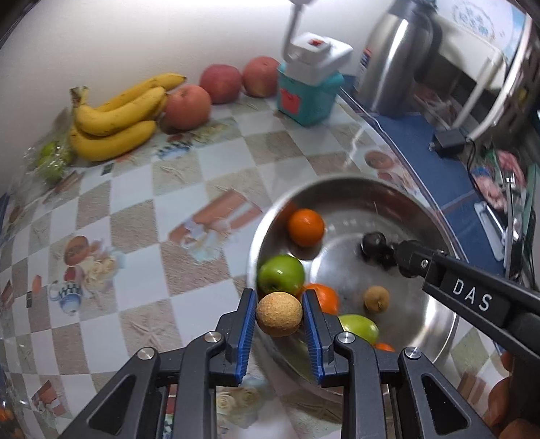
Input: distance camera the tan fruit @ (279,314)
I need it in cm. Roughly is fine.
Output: 10 centimeters.
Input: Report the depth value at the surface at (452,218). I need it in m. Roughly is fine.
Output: 0.26 meters.
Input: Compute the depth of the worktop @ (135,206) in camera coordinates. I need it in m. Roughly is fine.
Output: 0.24 meters.
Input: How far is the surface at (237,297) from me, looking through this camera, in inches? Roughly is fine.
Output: 8 inches.
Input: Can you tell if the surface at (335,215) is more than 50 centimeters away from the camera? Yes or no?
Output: No.
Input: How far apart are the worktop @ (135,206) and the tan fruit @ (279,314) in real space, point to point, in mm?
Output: 226 millimeters.
